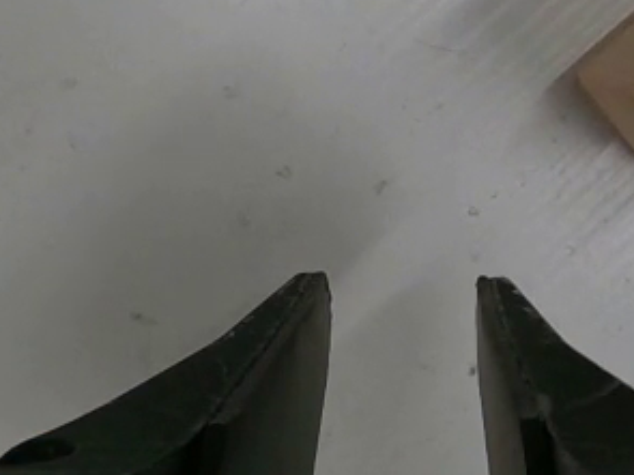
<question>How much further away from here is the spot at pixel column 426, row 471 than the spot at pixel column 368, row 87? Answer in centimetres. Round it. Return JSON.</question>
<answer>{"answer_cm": 3}</answer>
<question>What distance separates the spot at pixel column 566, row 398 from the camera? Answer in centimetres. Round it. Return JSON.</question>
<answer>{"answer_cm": 9}</answer>
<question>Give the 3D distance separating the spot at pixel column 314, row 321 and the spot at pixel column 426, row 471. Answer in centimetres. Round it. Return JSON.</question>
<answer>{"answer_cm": 7}</answer>
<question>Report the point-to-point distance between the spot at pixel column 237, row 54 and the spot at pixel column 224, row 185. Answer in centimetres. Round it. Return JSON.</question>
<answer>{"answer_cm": 3}</answer>
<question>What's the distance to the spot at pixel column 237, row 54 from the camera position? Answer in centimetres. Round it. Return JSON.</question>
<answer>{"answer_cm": 17}</answer>
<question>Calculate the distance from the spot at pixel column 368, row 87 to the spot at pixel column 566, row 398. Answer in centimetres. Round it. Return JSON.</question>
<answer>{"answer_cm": 10}</answer>
